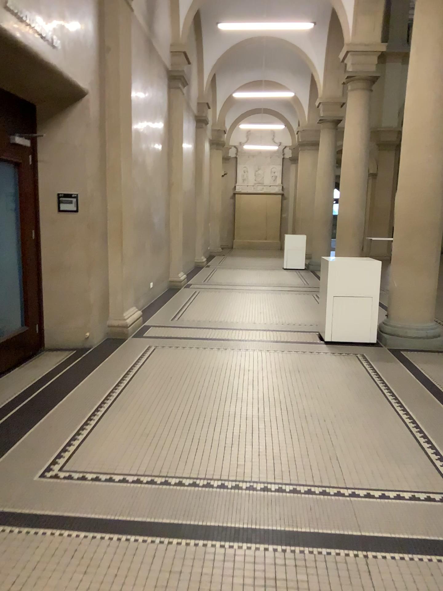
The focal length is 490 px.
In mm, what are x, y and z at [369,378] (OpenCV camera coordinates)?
(1353, 782, 4523)

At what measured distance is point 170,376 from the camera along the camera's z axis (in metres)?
4.52

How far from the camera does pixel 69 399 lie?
3.94 m

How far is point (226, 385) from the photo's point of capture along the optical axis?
4.31 m

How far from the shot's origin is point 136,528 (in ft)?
7.66

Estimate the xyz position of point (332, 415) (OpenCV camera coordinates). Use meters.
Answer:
(0.83, 0.92, 3.69)

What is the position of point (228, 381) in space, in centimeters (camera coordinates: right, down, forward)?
(5, 79, 443)

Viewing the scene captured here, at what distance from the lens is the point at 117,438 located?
10.7 feet

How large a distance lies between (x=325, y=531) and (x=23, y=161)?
4.21m

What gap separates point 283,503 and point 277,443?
0.68m

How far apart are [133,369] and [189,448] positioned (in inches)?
67.4

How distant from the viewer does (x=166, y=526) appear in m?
2.35

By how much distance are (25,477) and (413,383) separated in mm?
3267

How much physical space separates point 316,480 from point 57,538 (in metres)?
1.40

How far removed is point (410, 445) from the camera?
10.6ft

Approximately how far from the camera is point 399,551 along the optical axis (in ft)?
7.28

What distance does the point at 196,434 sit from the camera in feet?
11.0

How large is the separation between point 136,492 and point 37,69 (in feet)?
11.3
